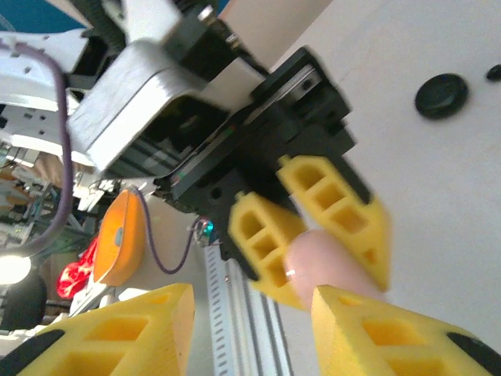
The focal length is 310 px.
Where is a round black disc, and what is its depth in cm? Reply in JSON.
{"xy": [441, 95], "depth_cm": 30.4}
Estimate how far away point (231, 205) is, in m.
0.139
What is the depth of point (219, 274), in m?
0.496
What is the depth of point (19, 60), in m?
0.244
